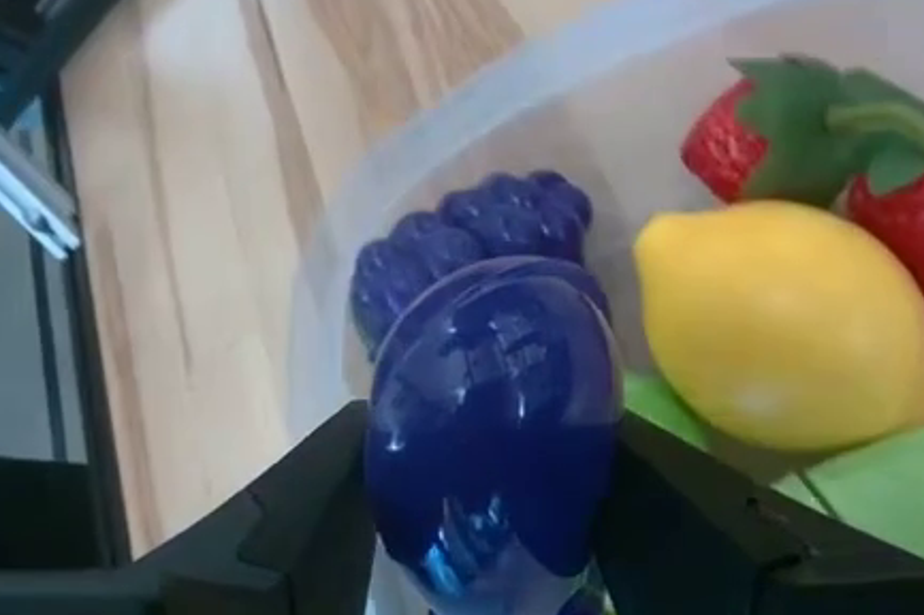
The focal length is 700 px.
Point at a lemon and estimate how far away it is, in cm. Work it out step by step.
Pixel: (786, 319)
Opposite edges: (778, 201), (811, 448)
Span in pixels = √((811 - 778)² + (448 - 201)²) = 249 px
Actual span ≈ 4.3 cm
Depth = focal length · actual span / span in pixels = 700 · 4.3 / 249 = 12.1 cm
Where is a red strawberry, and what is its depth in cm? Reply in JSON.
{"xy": [724, 148], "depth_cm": 13.5}
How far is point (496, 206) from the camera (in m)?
0.15
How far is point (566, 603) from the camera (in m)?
0.09
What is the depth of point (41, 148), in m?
0.36
